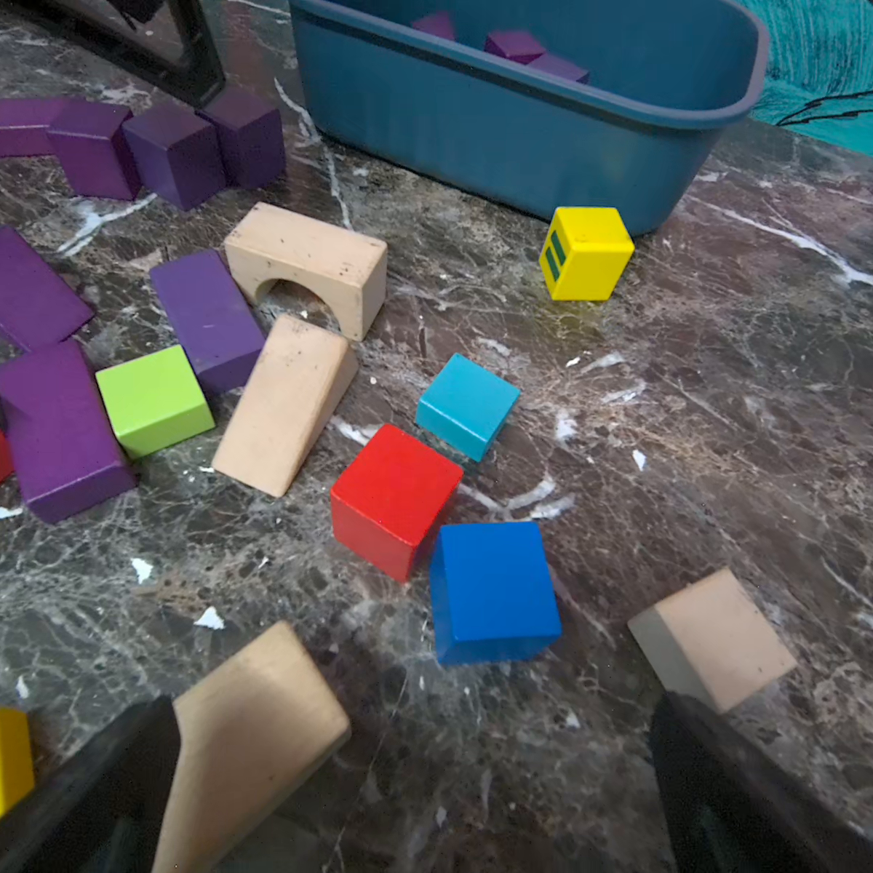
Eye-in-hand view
If the arm on the image's right takes whichever of the two is further right, which does it take, the tan block at (711, 642) or the tan wedge?
Answer:
the tan block
If the tan wedge stays put and the tan block at (711, 642) is nudged sideways toward it, is the tan block at (711, 642) nudged left or right?
Answer:
left
